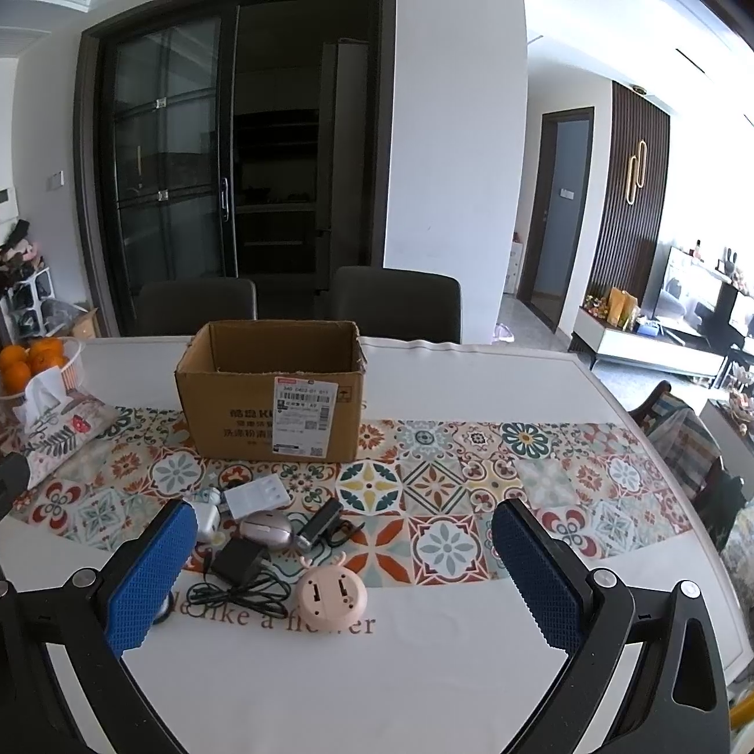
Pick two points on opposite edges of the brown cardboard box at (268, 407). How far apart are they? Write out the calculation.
Real size ≈ 20.9 cm
Opposite edges: (268, 460), (270, 320)
Size in the image = √((270 − 268)² + (460 − 320)²) = 140 px
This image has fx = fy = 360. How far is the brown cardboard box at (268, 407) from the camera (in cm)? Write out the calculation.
Depth = focal length × real size ÷ size in the image = 360 × 20.9 ÷ 140 = 53.7 cm
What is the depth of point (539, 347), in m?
2.57
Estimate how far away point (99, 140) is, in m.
1.15
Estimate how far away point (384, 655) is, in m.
0.29
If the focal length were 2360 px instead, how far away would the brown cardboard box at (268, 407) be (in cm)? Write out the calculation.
Depth = focal length × real size ÷ size in the image = 2360 × 20.9 ÷ 140 = 352.3 cm
